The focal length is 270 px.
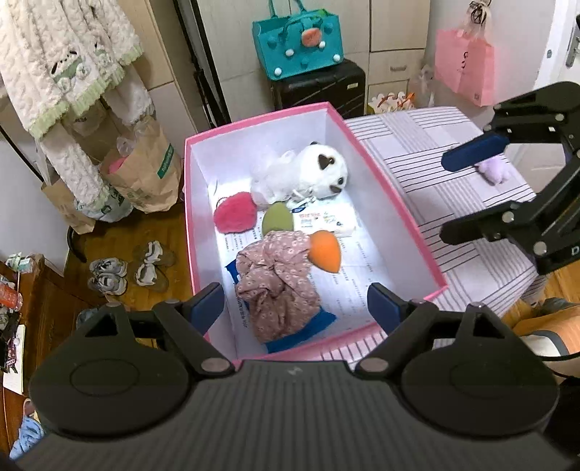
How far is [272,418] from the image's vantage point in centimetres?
4.2

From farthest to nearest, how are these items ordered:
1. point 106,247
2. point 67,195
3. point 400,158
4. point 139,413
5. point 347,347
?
point 106,247 > point 67,195 > point 400,158 > point 347,347 > point 139,413

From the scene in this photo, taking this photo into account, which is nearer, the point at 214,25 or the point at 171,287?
the point at 214,25

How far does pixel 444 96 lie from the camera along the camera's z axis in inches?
41.49

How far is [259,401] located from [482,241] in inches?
15.66

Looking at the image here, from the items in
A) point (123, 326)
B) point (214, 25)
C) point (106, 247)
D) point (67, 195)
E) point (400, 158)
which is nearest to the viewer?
point (123, 326)

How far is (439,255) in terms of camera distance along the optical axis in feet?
1.061

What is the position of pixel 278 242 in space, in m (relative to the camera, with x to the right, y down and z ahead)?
(-0.015, 0.020, 0.287)

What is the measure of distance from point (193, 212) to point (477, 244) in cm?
37.9

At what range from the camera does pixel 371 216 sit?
32.0cm

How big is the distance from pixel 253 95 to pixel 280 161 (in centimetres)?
87.4

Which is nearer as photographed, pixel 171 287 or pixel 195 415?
pixel 195 415

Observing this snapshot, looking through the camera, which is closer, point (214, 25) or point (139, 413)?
point (139, 413)

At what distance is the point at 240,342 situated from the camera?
0.276 m

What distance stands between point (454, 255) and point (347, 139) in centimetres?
21.2

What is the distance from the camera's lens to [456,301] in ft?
0.932

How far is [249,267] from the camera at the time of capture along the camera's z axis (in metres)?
0.290

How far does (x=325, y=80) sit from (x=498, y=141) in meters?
0.854

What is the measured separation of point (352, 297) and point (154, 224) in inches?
46.73

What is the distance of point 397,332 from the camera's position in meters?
0.076

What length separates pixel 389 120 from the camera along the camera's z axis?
1.605 feet

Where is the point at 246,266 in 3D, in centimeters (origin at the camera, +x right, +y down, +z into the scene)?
(-5.2, 4.8, 29.6)

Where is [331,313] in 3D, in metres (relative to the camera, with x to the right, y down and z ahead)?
(0.040, 0.094, 0.272)
